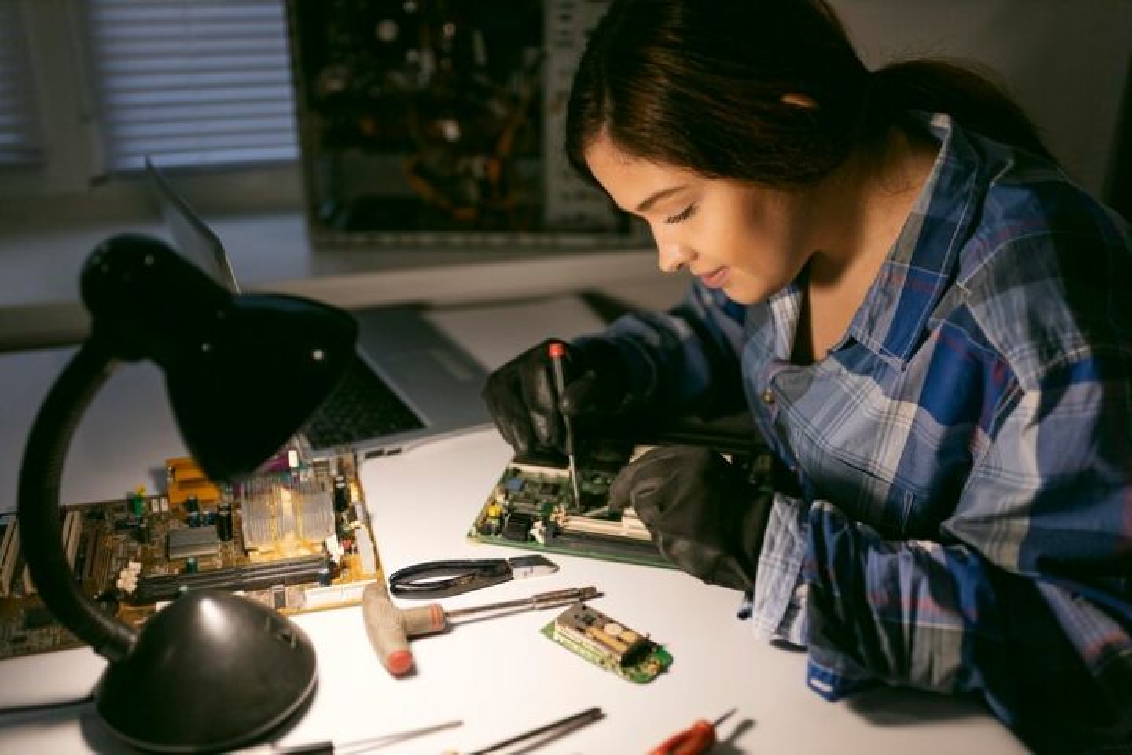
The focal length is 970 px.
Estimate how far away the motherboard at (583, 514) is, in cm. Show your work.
Edges: (468, 537), (671, 562)
Physical size across the line of sight ≈ 23.6 cm
Size in the image = sqrt((671 - 468)^2 + (562 - 537)^2) = 205 px
Depth = focal length * physical size / size in the image = 970 * 23.6 / 205 = 111.7 cm
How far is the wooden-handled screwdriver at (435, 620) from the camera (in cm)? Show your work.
Edges: (362, 592), (600, 597)
Physical size across the line of sight ≈ 23.0 cm
Size in the image = sqrt((600 - 362)^2 + (597 - 592)^2) = 238 px
Depth = focal length * physical size / size in the image = 970 * 23.0 / 238 = 93.7 cm
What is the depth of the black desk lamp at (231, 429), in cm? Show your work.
Edges: (199, 266), (140, 747)
Physical size across the line of sight ≈ 36.9 cm
Size in the image = sqrt((199 - 140)^2 + (747 - 266)^2) = 485 px
Depth = focal length * physical size / size in the image = 970 * 36.9 / 485 = 73.8 cm
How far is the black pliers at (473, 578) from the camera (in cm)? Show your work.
Edges: (388, 585), (556, 564)
Physical size across the line of sight ≈ 18.0 cm
Size in the image = sqrt((556 - 388)^2 + (585 - 564)^2) = 169 px
Depth = focal length * physical size / size in the image = 970 * 18.0 / 169 = 103.3 cm
